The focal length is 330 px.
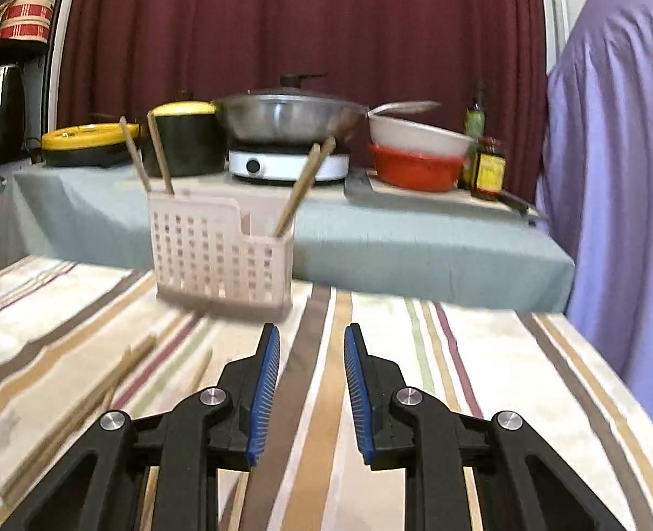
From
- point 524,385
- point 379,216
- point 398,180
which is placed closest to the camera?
point 524,385

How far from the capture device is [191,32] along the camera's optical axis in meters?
0.866

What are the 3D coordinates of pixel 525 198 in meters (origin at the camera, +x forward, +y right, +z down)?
(0.807, 0.565, -0.181)

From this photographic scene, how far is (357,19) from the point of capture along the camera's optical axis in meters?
0.798

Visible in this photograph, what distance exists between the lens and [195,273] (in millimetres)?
383

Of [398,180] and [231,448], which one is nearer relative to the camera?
[231,448]

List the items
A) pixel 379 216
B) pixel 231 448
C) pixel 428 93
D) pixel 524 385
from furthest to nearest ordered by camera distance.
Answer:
pixel 428 93
pixel 379 216
pixel 524 385
pixel 231 448

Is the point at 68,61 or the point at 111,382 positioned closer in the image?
the point at 111,382

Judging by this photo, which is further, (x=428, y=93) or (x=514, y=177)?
(x=428, y=93)

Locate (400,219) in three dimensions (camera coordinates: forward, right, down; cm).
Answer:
(54.5, 12.5, -7.6)

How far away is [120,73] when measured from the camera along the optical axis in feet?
2.973

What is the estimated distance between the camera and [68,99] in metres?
0.871

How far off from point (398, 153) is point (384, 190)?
0.244ft

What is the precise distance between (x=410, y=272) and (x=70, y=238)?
72.0 cm

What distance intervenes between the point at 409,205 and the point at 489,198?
0.191m

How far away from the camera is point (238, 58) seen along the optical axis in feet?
2.948

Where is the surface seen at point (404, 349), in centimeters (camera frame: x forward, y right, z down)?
(36.1, 8.8, 9.5)

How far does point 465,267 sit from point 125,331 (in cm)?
49.6

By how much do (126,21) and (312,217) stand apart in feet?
3.710

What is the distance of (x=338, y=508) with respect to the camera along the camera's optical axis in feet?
0.585

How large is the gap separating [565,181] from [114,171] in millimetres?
1123

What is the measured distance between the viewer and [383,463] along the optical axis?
69 millimetres

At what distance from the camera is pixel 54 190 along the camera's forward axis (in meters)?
0.567
